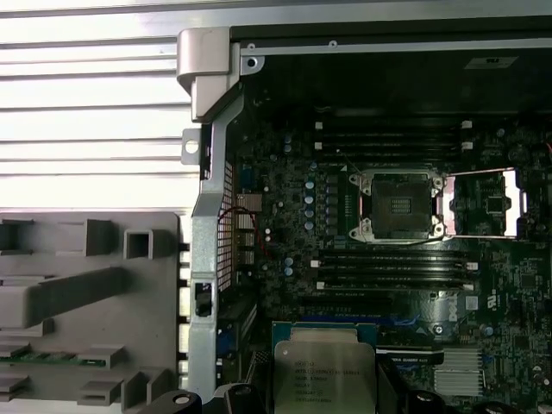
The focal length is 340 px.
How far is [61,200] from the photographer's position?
0.391 meters

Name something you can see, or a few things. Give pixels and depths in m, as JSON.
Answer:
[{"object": "cpu", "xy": [323, 374], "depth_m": 0.134}]

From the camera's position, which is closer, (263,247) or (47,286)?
(47,286)

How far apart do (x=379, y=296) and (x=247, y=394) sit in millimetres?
260

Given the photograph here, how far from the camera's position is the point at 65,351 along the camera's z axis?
37.3 cm

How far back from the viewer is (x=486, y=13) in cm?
36.6

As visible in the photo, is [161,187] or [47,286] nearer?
[47,286]

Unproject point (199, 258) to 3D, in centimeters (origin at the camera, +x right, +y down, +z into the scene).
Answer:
(-4.6, 2.8, 20.2)

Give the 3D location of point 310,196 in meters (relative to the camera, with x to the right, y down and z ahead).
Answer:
(0.034, -0.015, 0.345)

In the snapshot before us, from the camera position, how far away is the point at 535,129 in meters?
0.334

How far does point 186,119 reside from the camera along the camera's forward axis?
0.383m

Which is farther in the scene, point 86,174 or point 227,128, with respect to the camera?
point 86,174

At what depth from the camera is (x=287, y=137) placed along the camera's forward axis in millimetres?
345

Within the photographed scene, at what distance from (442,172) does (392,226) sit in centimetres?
7.2

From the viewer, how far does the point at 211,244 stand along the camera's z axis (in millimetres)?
202

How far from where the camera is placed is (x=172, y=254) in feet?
1.219

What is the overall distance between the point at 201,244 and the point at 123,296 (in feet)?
0.731

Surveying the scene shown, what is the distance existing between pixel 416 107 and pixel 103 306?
38.5 cm
